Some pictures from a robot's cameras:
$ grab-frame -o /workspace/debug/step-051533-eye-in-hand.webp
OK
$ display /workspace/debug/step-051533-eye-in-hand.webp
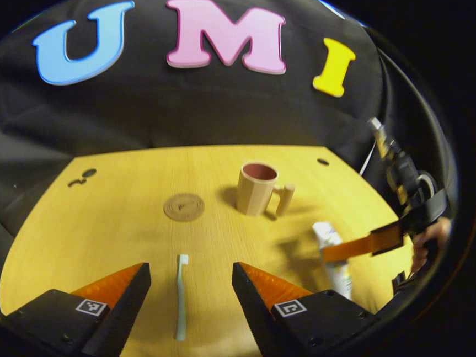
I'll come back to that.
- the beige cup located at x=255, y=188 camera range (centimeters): 33.3
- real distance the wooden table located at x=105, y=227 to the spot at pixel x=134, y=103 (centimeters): 41.3
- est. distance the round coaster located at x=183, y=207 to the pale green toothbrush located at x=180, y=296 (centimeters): 22.7
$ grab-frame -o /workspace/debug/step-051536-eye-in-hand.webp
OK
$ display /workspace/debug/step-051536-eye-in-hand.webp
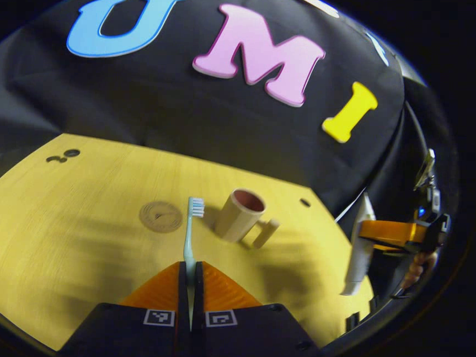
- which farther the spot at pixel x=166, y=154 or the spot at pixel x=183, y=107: spot at pixel x=166, y=154
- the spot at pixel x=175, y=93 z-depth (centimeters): 42.0
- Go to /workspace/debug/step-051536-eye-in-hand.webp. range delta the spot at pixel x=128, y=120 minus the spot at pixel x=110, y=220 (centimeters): 18.7
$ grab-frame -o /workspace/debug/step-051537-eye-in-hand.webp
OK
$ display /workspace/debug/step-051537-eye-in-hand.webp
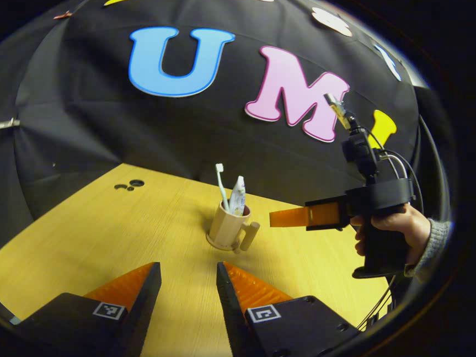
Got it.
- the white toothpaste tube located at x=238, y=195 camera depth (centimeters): 38.2
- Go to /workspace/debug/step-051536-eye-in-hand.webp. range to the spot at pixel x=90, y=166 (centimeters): 36.5
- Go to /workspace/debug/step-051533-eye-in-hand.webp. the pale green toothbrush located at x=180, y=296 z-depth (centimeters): 20.5
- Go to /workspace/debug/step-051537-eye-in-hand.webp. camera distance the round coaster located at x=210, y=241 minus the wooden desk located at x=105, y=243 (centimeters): 14.0
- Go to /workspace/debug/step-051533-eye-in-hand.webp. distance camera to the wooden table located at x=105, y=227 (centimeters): 27.9
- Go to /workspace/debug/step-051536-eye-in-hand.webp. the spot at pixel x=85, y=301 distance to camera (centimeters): 11.6
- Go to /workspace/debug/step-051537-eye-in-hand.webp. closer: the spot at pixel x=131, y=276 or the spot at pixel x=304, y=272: spot at pixel x=131, y=276
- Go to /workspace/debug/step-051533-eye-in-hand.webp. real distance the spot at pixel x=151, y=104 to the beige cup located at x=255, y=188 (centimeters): 41.4
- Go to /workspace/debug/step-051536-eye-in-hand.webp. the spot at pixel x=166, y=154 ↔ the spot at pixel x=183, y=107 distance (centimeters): 22.5
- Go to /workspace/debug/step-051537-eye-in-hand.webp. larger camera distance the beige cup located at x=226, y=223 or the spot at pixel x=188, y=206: spot at pixel x=188, y=206
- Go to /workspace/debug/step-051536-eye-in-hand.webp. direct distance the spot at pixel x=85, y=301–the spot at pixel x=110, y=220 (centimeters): 19.2
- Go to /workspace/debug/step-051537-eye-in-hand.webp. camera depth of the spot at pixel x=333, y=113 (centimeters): 53.8
